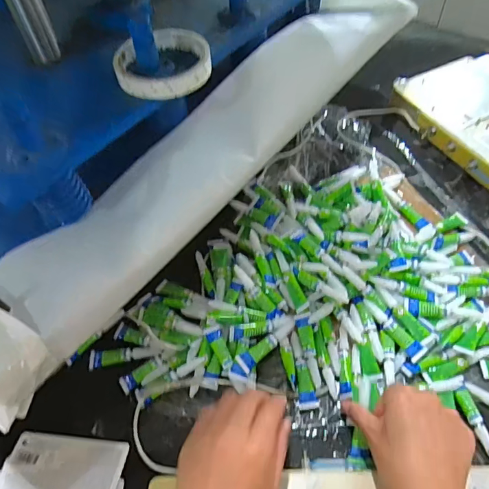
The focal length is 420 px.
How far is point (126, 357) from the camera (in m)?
0.476
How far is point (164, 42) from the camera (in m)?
0.394
